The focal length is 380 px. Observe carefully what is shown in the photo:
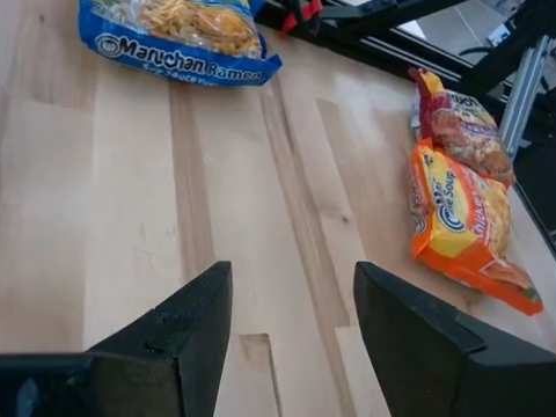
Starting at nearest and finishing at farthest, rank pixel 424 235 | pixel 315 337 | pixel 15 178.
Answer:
pixel 15 178 < pixel 315 337 < pixel 424 235

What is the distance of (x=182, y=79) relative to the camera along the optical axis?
9.29 inches

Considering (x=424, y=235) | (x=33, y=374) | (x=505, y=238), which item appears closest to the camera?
(x=33, y=374)

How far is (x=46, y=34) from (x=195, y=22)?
8.6 cm

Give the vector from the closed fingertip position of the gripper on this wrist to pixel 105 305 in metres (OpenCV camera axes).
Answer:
(-0.079, 0.021, 0.047)

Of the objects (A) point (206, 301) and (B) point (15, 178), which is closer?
(A) point (206, 301)

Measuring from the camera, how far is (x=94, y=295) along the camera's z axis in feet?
0.51

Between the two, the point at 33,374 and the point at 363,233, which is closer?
the point at 33,374

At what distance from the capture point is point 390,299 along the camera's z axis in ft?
0.27

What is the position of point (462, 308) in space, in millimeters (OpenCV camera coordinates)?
(136, 74, 281)

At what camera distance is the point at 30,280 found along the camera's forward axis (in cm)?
14.6

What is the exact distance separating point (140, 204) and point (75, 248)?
3.9 cm

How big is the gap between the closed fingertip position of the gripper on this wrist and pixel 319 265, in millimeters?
122

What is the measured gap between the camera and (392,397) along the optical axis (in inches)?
3.30

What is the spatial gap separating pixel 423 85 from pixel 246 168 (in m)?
0.24

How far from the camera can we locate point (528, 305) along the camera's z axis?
0.911 ft

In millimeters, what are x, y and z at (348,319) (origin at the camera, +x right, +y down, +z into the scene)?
(41, 65, 220)

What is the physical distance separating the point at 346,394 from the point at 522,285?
0.16 metres

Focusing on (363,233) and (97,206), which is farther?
(363,233)

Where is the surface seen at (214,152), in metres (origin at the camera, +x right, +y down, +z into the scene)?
(-0.039, -0.035, 0.233)

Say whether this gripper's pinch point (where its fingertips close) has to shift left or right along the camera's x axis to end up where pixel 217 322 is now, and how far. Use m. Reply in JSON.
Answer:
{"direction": "left", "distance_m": 0.019}

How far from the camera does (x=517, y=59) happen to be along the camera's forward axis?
1.495ft

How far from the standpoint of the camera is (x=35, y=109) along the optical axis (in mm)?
184

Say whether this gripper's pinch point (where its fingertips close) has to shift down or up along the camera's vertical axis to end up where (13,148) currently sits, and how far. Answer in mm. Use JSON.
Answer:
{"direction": "up", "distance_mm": 48}

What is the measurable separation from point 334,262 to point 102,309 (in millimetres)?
137

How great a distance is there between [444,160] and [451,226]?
85mm

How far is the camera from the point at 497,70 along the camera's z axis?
0.47 meters
